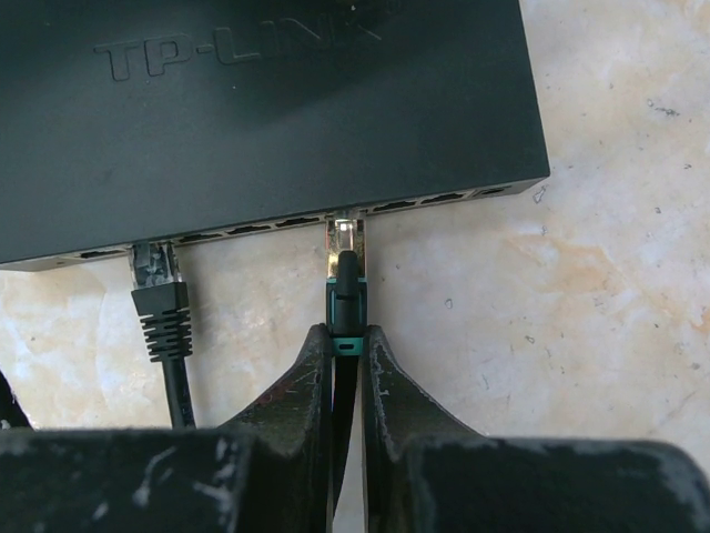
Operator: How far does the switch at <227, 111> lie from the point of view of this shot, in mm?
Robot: around 128mm
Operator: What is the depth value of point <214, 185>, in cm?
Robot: around 12.7cm
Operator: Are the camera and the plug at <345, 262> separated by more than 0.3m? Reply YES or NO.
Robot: NO
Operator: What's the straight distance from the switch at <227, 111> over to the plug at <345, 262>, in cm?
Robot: around 5.1cm
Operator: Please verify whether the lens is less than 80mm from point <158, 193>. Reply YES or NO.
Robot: NO
